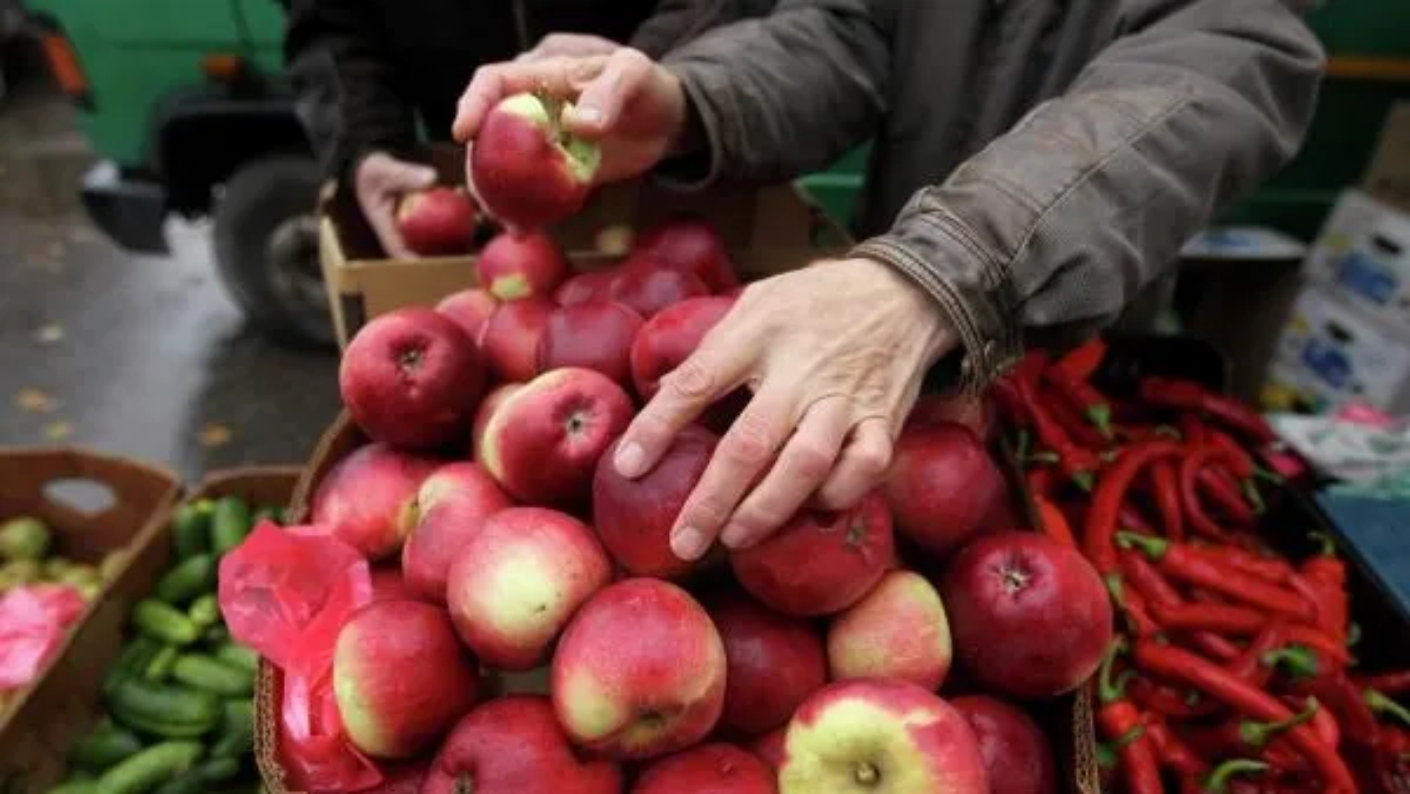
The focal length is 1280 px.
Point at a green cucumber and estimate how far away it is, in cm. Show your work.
Pixel: (165, 708)
Edges: (106, 701), (222, 717)
Apparent size = √((222 − 106)² + (717 − 701)²) = 117 px
True size ≈ 7.2 cm
Distance = focal length × true size ÷ apparent size = 1280 × 7.2 ÷ 117 = 78.8 cm
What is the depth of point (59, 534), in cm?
100.0
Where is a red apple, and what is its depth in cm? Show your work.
Pixel: (640, 673)
Edges: (600, 752), (680, 588)
Apparent size = √((680 − 600)² + (752 − 588)²) = 182 px
True size ≈ 6.9 cm
Distance = focal length × true size ÷ apparent size = 1280 × 6.9 ÷ 182 = 48.5 cm
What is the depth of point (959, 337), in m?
0.524
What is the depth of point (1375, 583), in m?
0.836
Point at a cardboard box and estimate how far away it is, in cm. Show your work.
Pixel: (583, 240)
Edges: (325, 268), (828, 217)
Apparent size = √((828 − 325)² + (268 − 217)²) = 506 px
True size ≈ 35.3 cm
Distance = focal length × true size ÷ apparent size = 1280 × 35.3 ÷ 506 = 89.3 cm
